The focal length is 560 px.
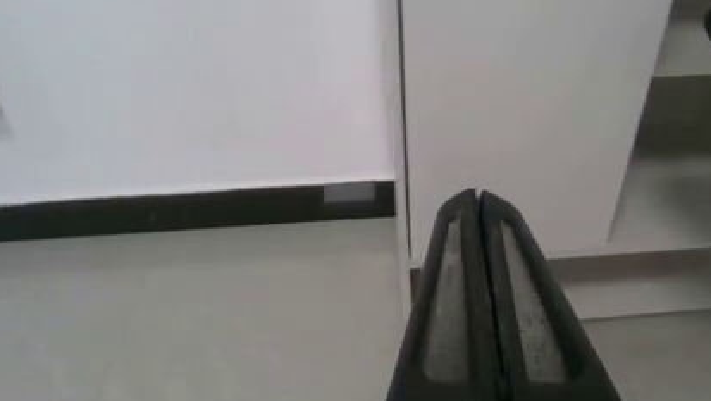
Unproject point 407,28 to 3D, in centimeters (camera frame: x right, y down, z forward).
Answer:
(4.3, -14.0, 46.3)

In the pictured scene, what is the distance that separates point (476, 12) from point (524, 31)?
0.151 ft

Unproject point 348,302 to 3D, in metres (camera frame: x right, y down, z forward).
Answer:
(-0.008, 0.140, 0.770)

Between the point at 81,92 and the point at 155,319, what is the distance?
311 millimetres

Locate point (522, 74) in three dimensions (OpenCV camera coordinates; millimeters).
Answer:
(149, -112, 491)

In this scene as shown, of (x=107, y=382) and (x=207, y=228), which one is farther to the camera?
(x=207, y=228)

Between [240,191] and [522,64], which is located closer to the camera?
[522,64]

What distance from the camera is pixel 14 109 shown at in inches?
31.31

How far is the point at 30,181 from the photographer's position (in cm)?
86.0

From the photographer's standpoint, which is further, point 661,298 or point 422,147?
point 661,298

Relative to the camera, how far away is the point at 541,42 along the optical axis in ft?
1.549

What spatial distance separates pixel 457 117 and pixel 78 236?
652 millimetres

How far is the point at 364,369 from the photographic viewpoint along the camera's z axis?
69.4 centimetres

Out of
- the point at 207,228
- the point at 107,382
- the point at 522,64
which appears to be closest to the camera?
the point at 522,64

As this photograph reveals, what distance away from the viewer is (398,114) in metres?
0.510

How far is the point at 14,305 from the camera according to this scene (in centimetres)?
82.4

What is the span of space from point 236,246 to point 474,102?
0.481 m

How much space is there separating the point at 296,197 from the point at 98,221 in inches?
11.58

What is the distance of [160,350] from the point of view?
745mm

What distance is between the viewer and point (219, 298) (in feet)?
2.616

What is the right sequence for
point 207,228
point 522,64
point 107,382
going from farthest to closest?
point 207,228
point 107,382
point 522,64

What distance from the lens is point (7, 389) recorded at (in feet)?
2.381

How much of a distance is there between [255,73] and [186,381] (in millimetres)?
400
